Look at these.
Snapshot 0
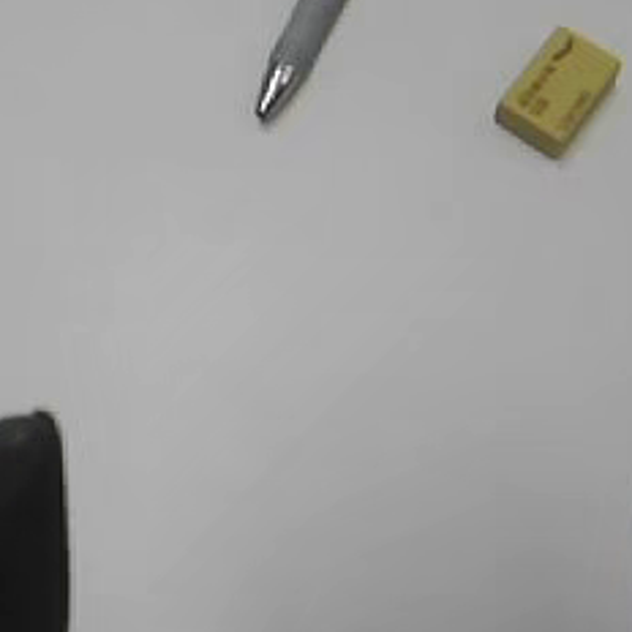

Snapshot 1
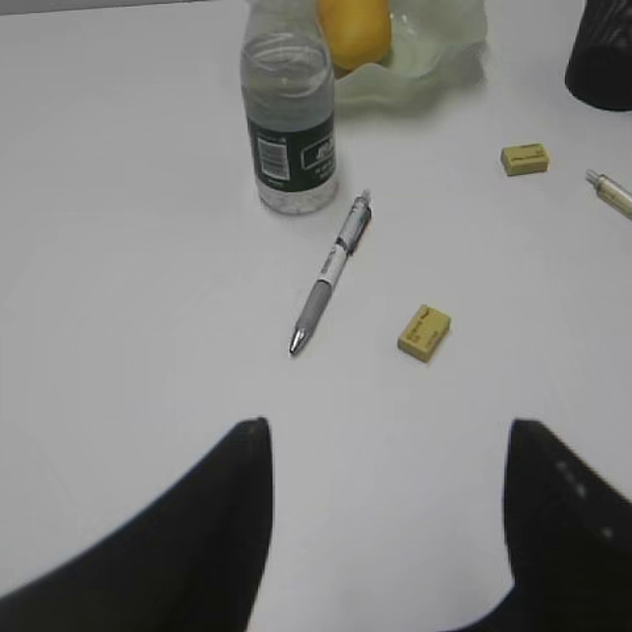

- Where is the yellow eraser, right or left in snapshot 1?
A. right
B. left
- A
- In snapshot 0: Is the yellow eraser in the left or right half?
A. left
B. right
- B
